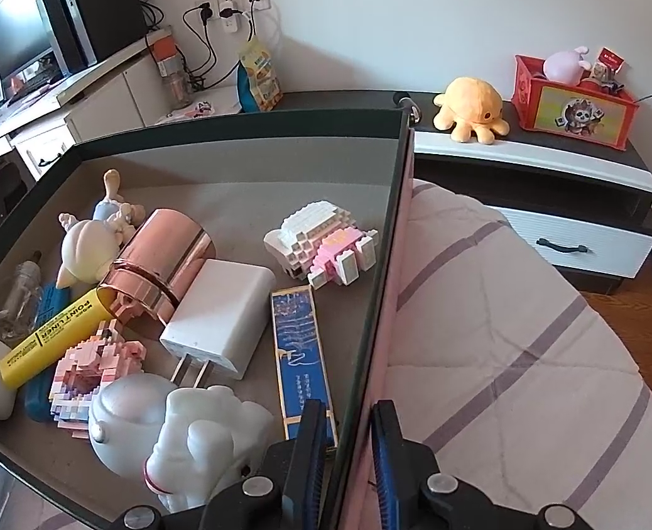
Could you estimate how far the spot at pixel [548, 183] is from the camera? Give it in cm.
Roughly 87.6cm from the viewpoint.
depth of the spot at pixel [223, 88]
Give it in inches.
Roughly 46.6in from the viewpoint.
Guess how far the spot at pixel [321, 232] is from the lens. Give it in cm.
I'd estimate 18.8cm.
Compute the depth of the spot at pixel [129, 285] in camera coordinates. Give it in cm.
About 16.2cm from the camera.
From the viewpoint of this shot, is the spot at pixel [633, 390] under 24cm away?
Yes.
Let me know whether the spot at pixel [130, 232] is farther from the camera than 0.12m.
Yes.
